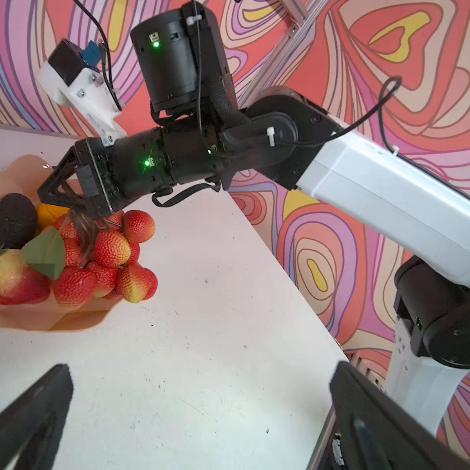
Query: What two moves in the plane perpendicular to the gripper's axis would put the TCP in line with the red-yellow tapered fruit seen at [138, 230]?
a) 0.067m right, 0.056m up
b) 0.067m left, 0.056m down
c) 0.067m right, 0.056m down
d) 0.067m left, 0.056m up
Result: b)
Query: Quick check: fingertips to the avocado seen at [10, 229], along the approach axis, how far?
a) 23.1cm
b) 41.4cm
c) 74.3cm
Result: a)
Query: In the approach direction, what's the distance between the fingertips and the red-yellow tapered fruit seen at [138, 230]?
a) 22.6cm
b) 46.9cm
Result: a)
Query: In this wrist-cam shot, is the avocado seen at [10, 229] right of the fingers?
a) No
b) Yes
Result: a)
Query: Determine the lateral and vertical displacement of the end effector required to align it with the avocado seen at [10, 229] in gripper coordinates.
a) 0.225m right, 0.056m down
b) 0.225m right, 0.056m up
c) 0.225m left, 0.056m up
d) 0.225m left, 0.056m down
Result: d)
